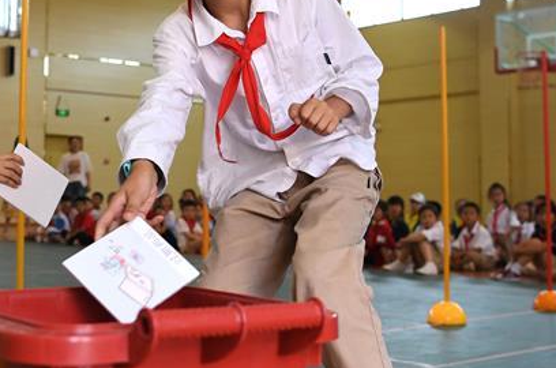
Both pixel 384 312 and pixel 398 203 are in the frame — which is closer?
pixel 384 312

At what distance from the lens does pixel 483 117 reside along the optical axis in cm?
1349

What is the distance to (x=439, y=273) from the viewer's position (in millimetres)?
8409

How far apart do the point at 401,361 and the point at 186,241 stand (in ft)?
22.2

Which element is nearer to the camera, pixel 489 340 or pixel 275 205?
pixel 275 205

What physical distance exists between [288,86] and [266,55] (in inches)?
2.9

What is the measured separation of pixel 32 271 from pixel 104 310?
596 cm

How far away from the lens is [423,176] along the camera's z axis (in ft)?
47.8

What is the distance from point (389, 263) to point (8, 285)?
4208 millimetres

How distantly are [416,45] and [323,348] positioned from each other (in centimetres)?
1356

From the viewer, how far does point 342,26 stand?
1.65 metres

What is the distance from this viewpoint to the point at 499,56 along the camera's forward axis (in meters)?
12.5

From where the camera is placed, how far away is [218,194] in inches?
66.2

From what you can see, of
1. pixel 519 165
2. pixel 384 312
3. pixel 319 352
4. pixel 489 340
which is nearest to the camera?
pixel 319 352

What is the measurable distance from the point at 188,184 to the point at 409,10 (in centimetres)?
491

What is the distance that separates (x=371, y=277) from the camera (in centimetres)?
784

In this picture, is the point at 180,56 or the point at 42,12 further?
the point at 42,12

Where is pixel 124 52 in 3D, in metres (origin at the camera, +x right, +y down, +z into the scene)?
(-2.70, -2.31, 15.16)

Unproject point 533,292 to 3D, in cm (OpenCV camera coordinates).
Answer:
(193, 82, 668)

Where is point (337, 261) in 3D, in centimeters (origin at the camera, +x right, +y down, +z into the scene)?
(10, 13, 145)

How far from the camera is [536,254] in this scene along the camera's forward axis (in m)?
8.14

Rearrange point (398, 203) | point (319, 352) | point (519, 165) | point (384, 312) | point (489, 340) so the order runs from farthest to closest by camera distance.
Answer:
point (519, 165), point (398, 203), point (384, 312), point (489, 340), point (319, 352)

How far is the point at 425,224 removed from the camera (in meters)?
8.55
